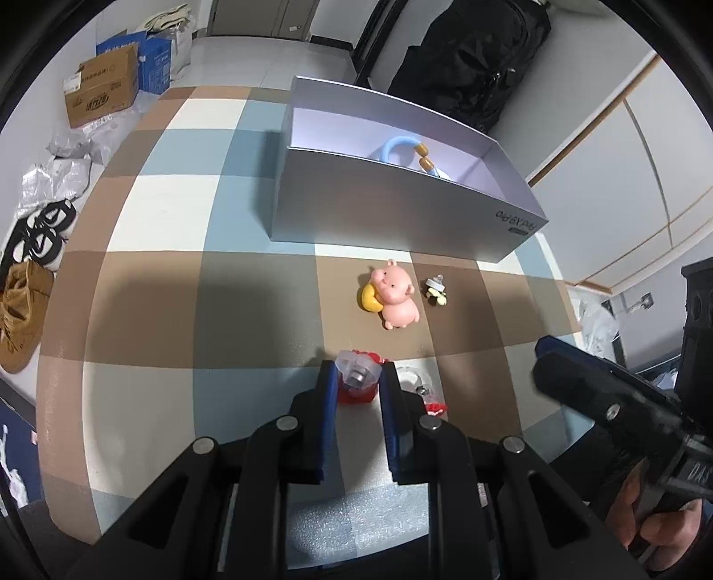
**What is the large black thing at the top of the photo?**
A black backpack

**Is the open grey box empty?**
No, there is a blue and orange-brown item inside it.

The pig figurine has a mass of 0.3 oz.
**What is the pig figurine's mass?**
0.3 oz

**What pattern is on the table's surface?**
It has a checked pattern of brown, blue and white squares.

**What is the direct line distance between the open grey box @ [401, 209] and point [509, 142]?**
459mm

